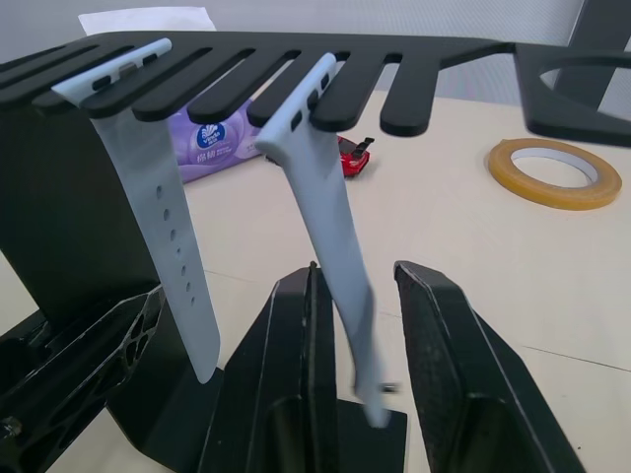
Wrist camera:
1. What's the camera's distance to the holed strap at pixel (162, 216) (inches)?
3.7 in.
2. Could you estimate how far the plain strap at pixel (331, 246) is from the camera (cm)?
7.7 cm.
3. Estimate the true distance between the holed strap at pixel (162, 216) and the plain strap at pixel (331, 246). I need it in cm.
4.5 cm.
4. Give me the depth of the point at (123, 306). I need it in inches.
4.9 in.
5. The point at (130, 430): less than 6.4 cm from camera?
No.
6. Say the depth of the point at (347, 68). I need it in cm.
7.0 cm.
